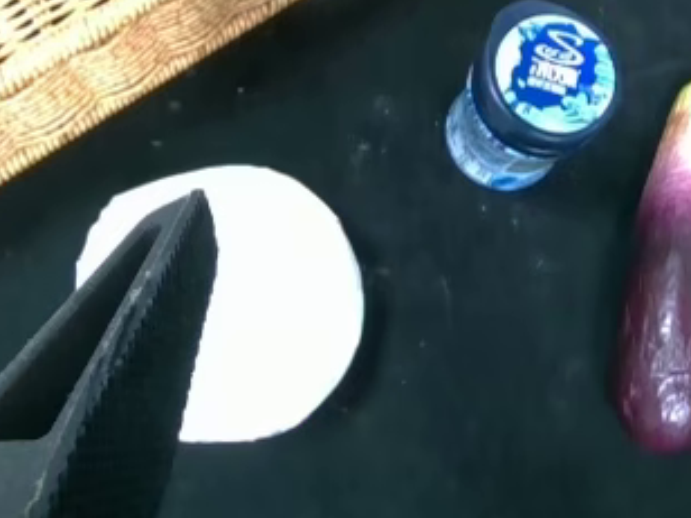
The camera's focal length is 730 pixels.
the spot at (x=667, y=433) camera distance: 0.257 metres
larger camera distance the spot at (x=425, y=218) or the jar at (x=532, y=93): The spot at (x=425, y=218)
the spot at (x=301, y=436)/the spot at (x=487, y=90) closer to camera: The spot at (x=487, y=90)
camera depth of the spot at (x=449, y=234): 0.296 metres
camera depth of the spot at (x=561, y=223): 0.296 metres
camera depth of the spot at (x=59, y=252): 0.296 metres
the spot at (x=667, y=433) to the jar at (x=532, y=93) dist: 0.135 metres
